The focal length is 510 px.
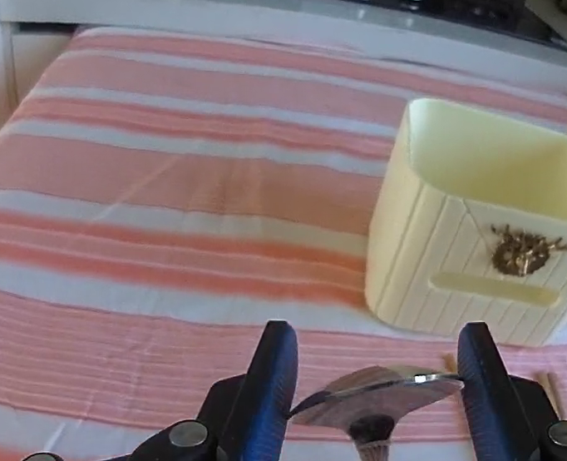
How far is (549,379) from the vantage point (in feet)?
1.087

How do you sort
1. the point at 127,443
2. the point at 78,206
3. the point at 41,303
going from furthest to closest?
the point at 78,206 > the point at 41,303 > the point at 127,443

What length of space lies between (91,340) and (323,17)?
0.547 m

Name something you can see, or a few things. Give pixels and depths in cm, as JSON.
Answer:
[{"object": "metal spoon", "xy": [379, 400], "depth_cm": 10.1}, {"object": "striped tabletop", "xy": [130, 238], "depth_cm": 38.6}]

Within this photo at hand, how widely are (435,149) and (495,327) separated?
144 millimetres

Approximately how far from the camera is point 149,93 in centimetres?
55.0

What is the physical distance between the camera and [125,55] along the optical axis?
2.028ft

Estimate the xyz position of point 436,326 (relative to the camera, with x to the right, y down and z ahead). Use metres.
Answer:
(0.108, 0.070, 0.351)

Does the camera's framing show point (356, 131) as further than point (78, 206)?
Yes

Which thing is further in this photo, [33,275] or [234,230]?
[234,230]

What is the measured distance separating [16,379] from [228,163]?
0.272 metres

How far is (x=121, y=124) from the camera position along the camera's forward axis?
497mm

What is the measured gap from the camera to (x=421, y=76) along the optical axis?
0.693 m

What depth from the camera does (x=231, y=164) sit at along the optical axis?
47.4cm

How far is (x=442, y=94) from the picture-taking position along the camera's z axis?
664 mm

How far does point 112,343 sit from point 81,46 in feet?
1.546

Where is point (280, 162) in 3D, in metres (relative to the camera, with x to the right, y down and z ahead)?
(-0.003, -0.064, 0.485)

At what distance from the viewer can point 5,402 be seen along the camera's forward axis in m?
0.271
